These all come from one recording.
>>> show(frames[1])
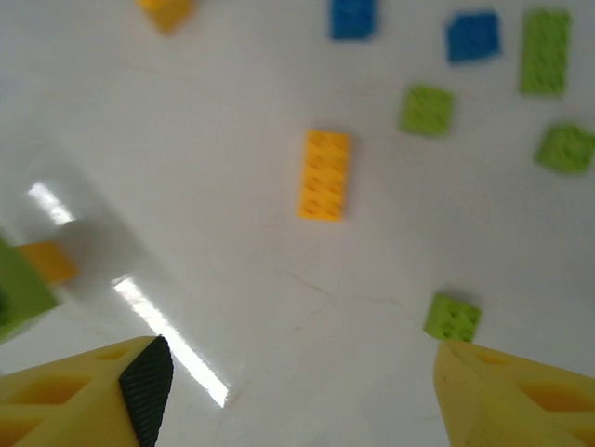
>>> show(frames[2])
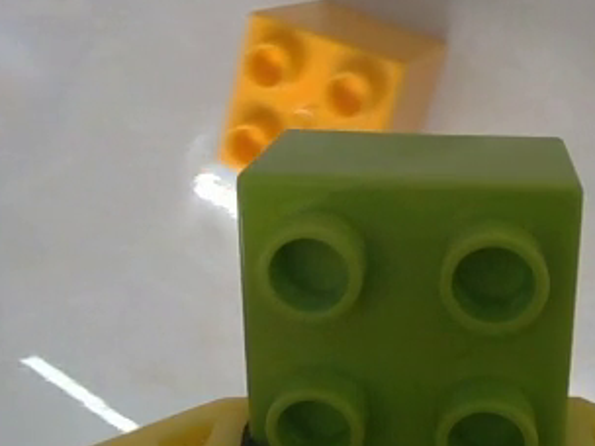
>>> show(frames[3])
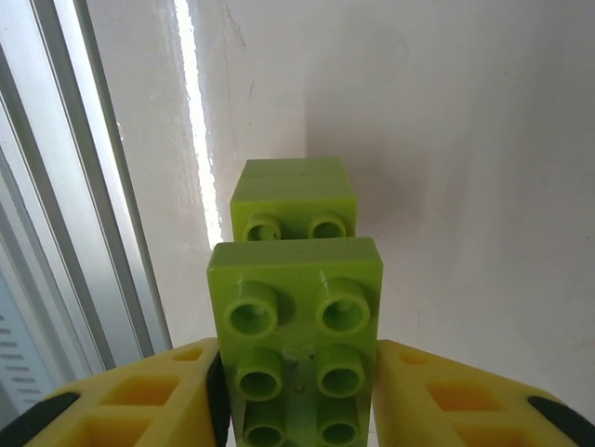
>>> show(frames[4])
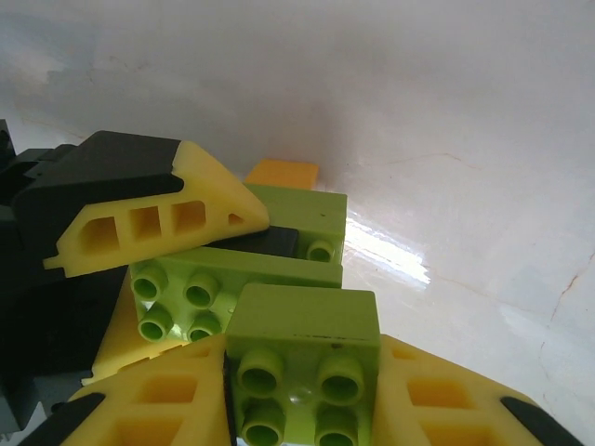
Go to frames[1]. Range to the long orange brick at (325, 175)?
26.2 centimetres

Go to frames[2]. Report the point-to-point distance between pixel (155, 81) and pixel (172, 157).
2.0 centimetres

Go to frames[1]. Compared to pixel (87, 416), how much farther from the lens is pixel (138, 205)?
21.3 centimetres

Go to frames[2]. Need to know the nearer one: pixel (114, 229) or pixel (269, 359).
pixel (269, 359)

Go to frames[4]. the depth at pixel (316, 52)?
17.5 centimetres

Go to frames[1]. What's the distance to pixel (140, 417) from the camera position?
7.9 centimetres

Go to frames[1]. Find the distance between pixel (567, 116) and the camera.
29.0 centimetres

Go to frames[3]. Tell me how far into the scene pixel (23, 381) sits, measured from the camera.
25.6 centimetres

